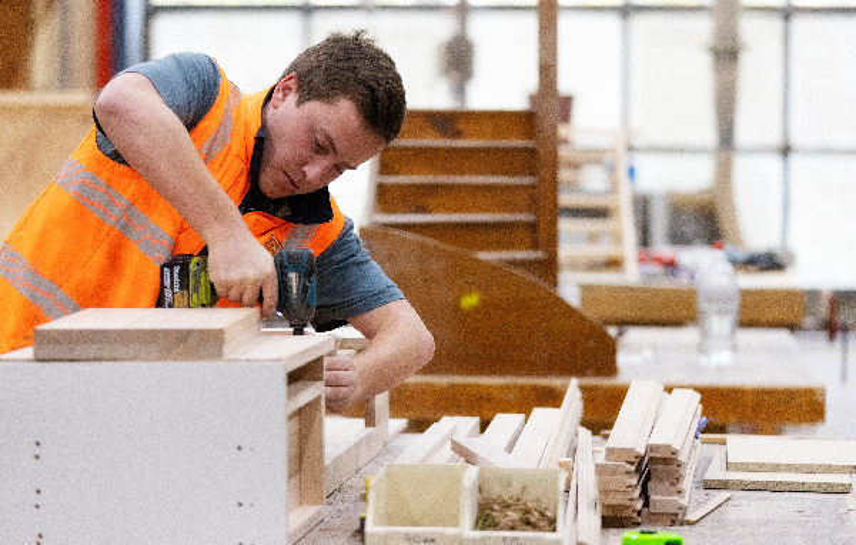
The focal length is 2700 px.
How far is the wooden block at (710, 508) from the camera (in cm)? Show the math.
Edge pixels: (685, 524), (732, 492)
Physical span ≈ 8.2 cm
Span in the image = √((732 - 685)² + (524 - 492)²) = 57 px
Depth = focal length × physical span / span in the image = 2700 × 8.2 / 57 = 388.4 cm
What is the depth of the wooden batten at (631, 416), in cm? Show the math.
Edge pixels: (648, 380), (621, 462)
Physical span ≈ 12.6 cm
Span in the image = √((648 - 621)² + (462 - 380)²) = 86 px
Depth = focal length × physical span / span in the image = 2700 × 12.6 / 86 = 395.6 cm
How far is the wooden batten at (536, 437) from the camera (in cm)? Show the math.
Edge pixels: (558, 408), (528, 467)
Physical span ≈ 10.2 cm
Span in the image = √((558 - 528)² + (467 - 408)²) = 66 px
Depth = focal length × physical span / span in the image = 2700 × 10.2 / 66 = 417.3 cm
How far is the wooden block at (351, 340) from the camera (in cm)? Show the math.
Edge pixels: (329, 333), (368, 343)
Physical span ≈ 6.4 cm
Span in the image = √((368 - 329)² + (343 - 333)²) = 40 px
Depth = focal length × physical span / span in the image = 2700 × 6.4 / 40 = 432.0 cm
